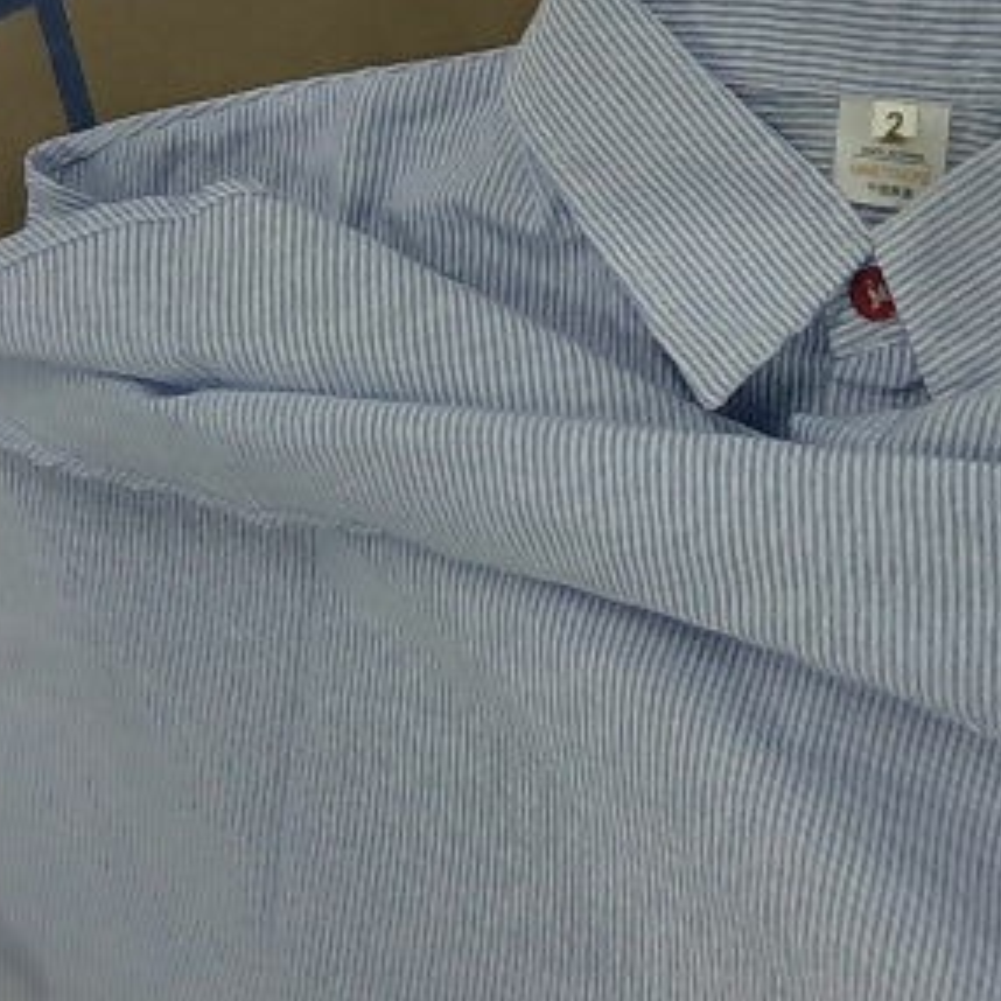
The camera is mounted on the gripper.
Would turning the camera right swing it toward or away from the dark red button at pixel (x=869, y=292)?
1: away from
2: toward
2: toward
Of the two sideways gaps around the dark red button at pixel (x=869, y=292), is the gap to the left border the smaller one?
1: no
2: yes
1: no
